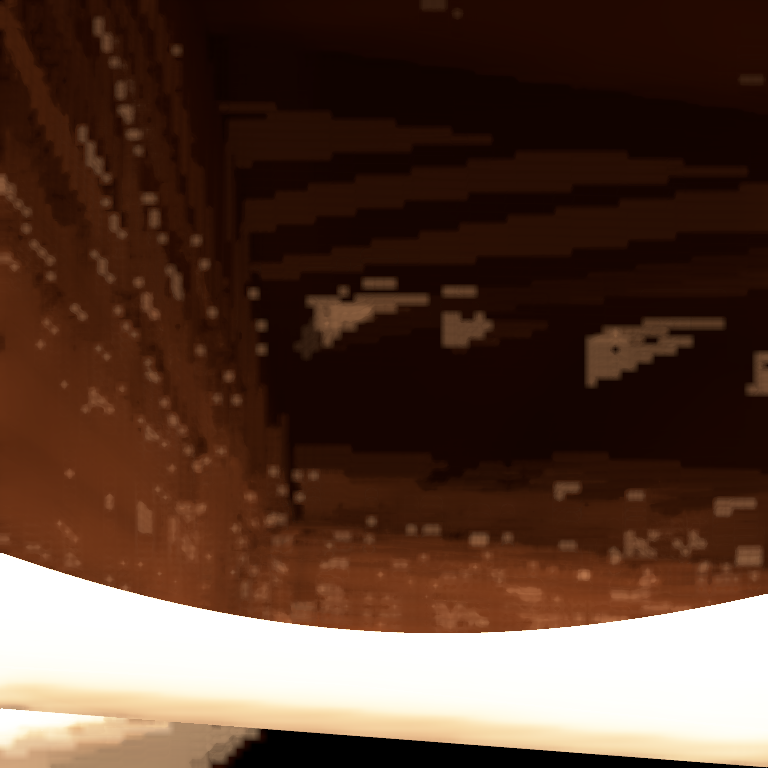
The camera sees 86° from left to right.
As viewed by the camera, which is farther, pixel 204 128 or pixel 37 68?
pixel 204 128

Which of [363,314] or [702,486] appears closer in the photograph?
[363,314]

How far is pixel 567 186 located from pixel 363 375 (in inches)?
5.25

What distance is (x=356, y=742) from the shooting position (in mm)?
99

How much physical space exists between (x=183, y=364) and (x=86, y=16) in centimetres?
13.3

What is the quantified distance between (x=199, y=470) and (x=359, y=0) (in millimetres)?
260

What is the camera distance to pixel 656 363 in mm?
204

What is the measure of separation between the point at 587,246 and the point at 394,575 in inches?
17.26

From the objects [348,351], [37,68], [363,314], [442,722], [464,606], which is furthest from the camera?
[464,606]

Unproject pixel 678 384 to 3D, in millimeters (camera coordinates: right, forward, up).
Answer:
(157, 217, 0)

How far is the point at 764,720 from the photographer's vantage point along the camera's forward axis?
0.023m

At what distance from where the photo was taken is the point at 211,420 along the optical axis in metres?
0.249

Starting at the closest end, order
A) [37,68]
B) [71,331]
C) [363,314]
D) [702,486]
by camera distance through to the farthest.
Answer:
[37,68] → [71,331] → [363,314] → [702,486]

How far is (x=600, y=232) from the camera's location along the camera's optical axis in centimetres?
14.8

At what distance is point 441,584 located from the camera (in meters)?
0.485

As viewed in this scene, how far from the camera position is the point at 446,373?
223mm

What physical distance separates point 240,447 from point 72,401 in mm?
141

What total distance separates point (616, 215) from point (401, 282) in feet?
0.268

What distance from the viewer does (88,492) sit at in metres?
0.173

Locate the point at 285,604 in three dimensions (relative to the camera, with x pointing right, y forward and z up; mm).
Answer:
(-111, 459, -249)

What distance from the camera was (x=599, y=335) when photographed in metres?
0.191

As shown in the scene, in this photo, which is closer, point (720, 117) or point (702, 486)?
point (720, 117)

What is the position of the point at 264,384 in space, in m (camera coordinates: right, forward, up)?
(-0.070, 0.240, 0.000)
